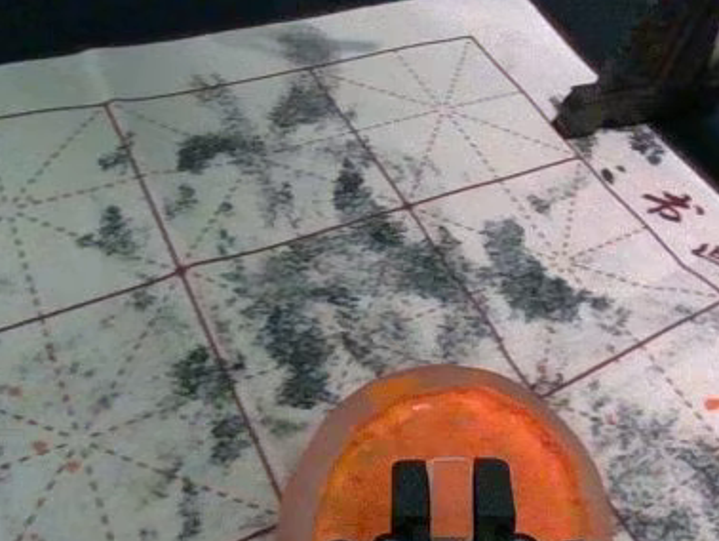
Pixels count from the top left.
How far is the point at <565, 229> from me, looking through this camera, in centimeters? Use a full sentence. From the lens, the point at <565, 229> is about 32.7 cm away.
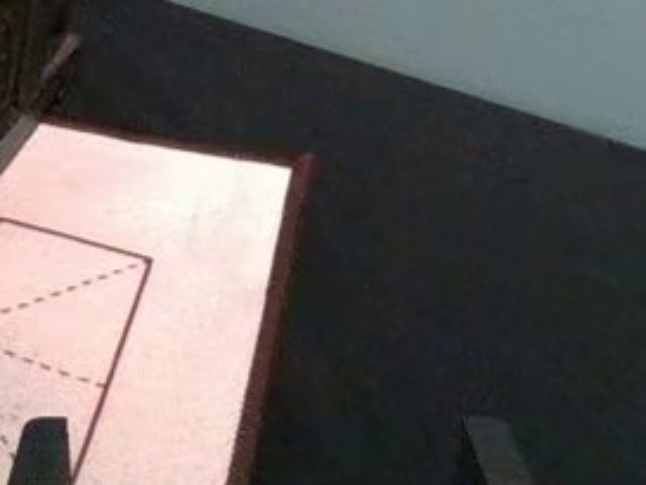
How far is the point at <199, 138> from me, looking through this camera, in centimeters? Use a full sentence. From the lens, the point at <199, 138> is about 34.9 cm away.
